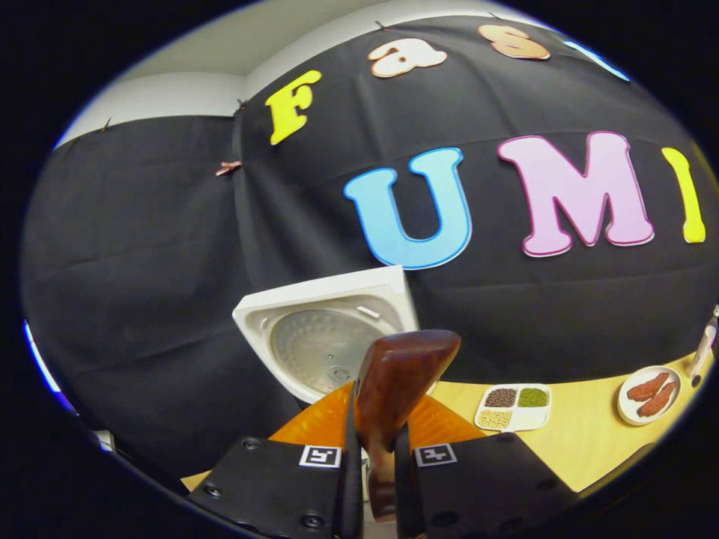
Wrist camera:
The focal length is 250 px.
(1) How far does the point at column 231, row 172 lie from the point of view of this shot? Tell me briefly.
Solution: In this image, the depth of the point at column 231, row 172 is roughly 0.874 meters.
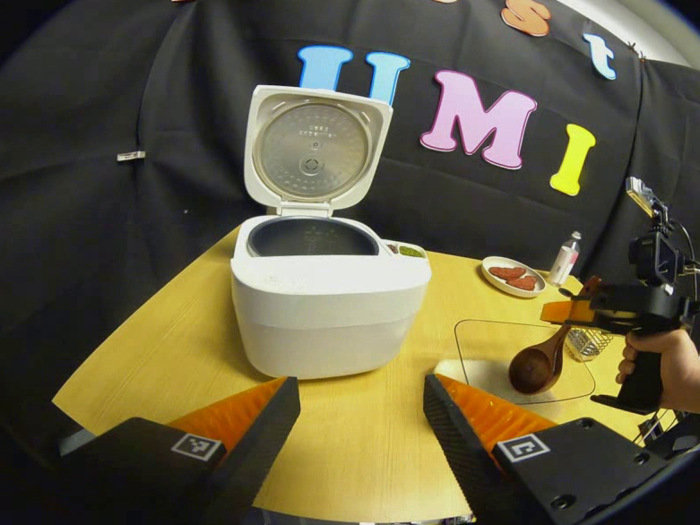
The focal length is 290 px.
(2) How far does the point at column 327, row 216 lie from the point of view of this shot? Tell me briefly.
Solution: In this image, the depth of the point at column 327, row 216 is roughly 0.525 meters.
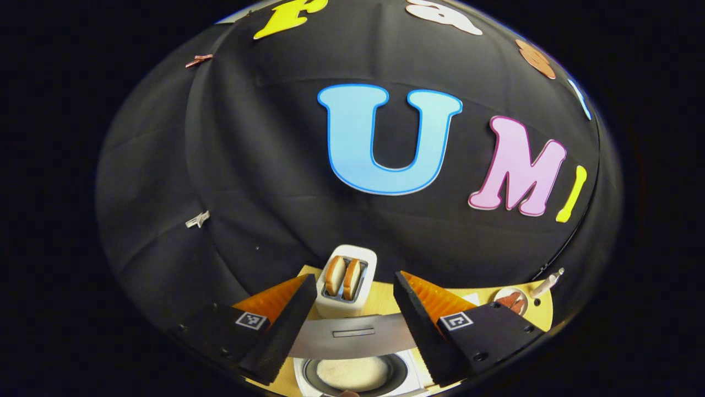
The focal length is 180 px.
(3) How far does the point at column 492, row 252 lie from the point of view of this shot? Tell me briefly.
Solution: In this image, the depth of the point at column 492, row 252 is roughly 0.480 meters.
